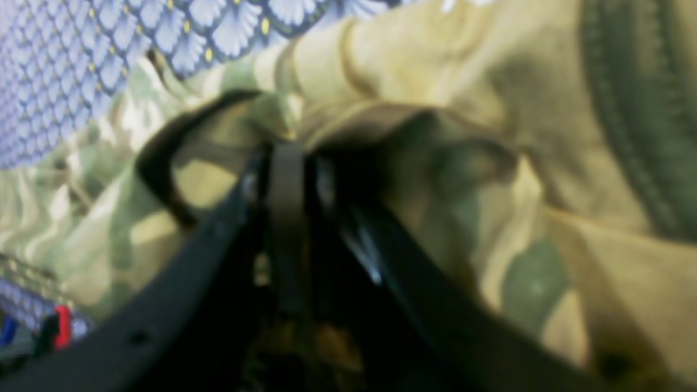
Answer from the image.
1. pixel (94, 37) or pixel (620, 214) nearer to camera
pixel (620, 214)
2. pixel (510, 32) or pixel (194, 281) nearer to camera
pixel (194, 281)
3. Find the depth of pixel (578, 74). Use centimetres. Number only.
8.4
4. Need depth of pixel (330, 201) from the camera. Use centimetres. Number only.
9.2
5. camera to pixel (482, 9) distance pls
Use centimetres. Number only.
9.7
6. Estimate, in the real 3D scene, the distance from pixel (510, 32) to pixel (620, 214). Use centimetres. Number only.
4.3
